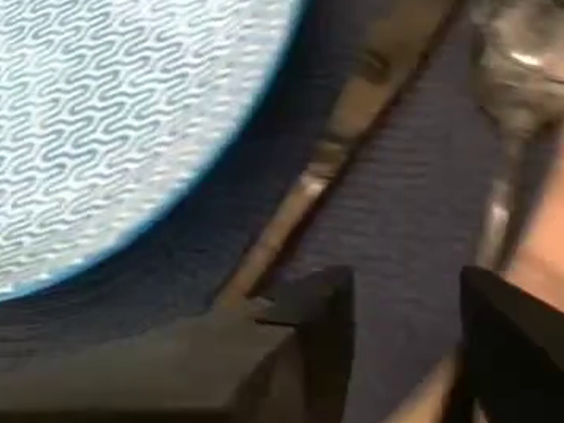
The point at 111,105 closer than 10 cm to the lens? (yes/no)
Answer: No.
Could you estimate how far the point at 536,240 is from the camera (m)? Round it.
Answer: ~0.13 m.
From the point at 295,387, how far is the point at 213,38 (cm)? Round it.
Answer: ~14 cm.
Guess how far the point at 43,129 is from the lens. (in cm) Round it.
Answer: ~20 cm.
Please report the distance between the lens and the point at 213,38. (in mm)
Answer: ~176 mm.
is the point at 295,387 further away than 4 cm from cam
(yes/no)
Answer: Yes.
